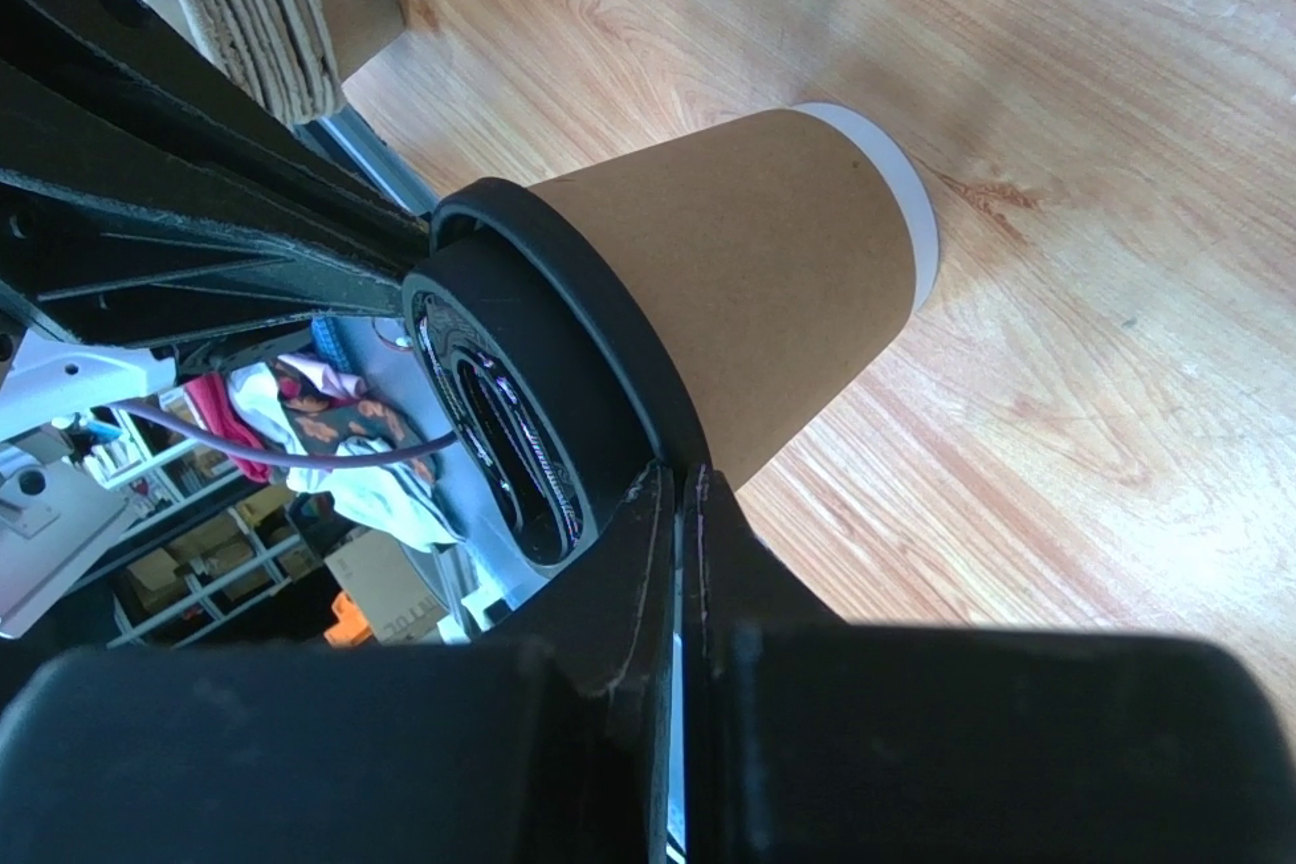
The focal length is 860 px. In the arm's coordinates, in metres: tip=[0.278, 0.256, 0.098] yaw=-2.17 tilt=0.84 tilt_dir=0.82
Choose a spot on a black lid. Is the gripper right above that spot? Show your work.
Black lid: pixel (541, 306)
Where the gripper would land: (773, 413)
Error right in the picture ≈ -0.025 m
Error up in the picture ≈ 0.028 m
Picture right, in the arm's axes = (cos(yaw), sin(yaw)) = (cos(-2.17), sin(-2.17)) = (-0.564, -0.826)
Picture up, in the arm's axes = (-sin(yaw), cos(yaw)) = (0.826, -0.564)
Move = error right · picture right + error up · picture up = -0.025 · (-0.564, -0.826) + 0.028 · (0.826, -0.564) = (0.037, 0.005) m
Target = tip + move = (0.278, 0.256) + (0.037, 0.005) = (0.315, 0.261) m
Distance to move = √(0.037² + 0.005²) = 0.037 m
Lined up (within 0.02 m)? 0.037 ≥ 0.02, so no
